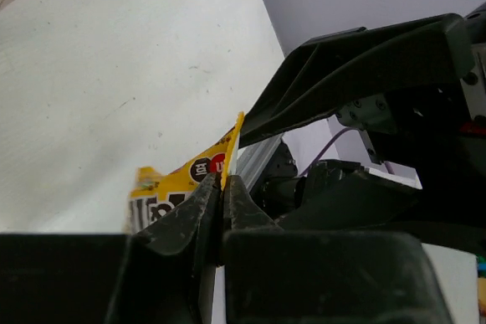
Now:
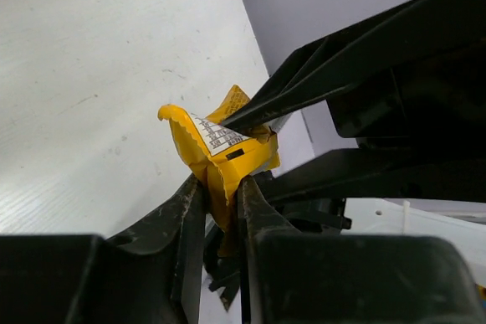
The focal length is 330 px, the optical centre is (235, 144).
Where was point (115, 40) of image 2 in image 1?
[147, 44]
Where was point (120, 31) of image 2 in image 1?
[151, 35]
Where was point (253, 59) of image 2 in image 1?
[271, 47]
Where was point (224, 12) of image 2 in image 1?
[242, 3]
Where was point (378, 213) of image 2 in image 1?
hidden
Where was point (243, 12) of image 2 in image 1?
[259, 1]
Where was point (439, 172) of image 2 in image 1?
moved
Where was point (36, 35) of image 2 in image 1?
[81, 49]
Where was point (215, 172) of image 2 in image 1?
moved
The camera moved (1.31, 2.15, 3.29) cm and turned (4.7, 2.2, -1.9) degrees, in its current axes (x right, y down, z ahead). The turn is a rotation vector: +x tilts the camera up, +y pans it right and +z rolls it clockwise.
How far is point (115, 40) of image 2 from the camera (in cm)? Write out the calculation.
Same point in image 1: (147, 44)
Lens distortion: small
With the camera's turn undone = (147, 44) rotated by (-4.7, -2.2, 1.9) degrees = (138, 69)
Shift in y = 69 - 40 = 29 px
Pixels from centre = 69 - 144 = -75 px
Depth = (focal length · move down - pixels from centre · move ahead) / shift = (330 · 2.15 - (-75) · 3.29) / 29 = (709.5 - (-246.75)) / 29 = 956.25 / 29 = 33.0 cm
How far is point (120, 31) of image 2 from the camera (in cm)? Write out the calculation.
Same point in image 1: (151, 35)
Lens distortion: small
With the camera's turn undone = (151, 35) rotated by (-4.7, -2.2, 1.9) degrees = (143, 60)
Shift in y = 60 - 31 = 29 px
Pixels from centre = 60 - 144 = -84 px
Depth = (focal length · move down - pixels from centre · move ahead) / shift = (330 · 2.15 - (-84) · 3.29) / 29 = (709.5 - (-276.36)) / 29 = 985.86 / 29 = 34.0 cm
